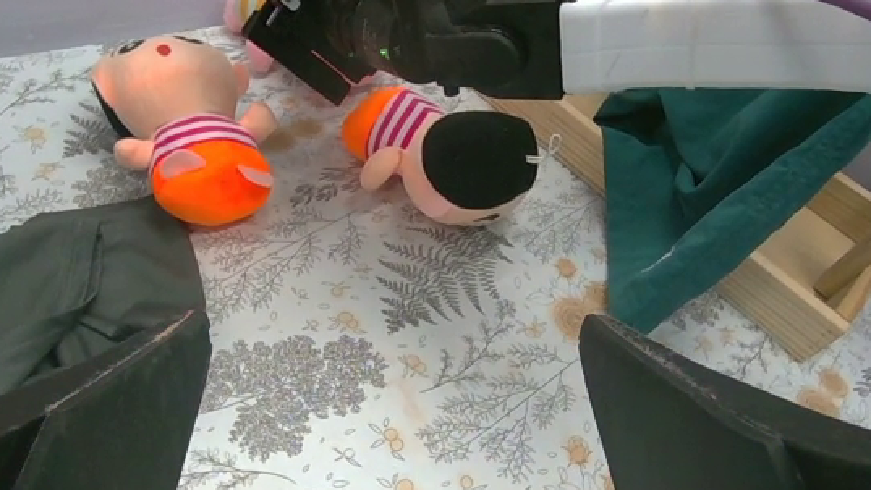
The z-distance from the camera to the striped shirt seen at (407, 112) is 534 mm.
The z-distance from the camera to the doll seen at (170, 91) is 466 mm.
The z-distance from the camera to the dark grey cloth seen at (8, 311) is 394 mm.
With respect to the fingers, the dark grey cloth seen at (8, 311) is located on the left.
